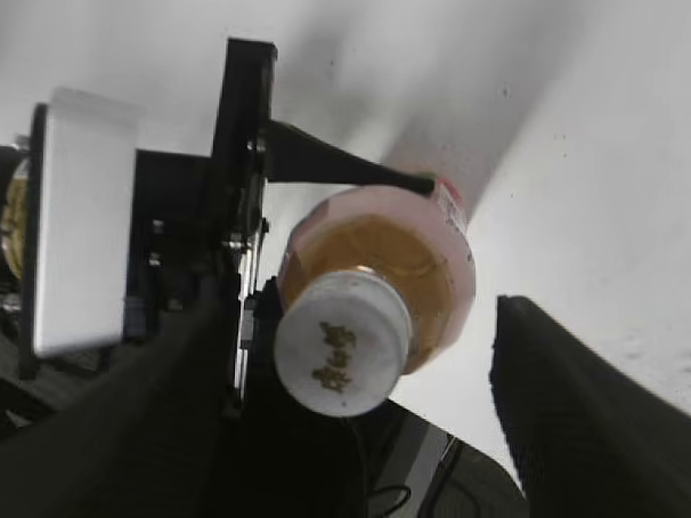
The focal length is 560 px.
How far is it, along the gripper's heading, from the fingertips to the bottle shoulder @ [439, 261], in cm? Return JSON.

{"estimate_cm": 4.1}

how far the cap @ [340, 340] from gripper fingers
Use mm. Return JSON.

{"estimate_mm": 5}

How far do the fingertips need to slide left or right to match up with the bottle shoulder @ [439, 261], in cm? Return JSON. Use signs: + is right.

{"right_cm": 2.3}

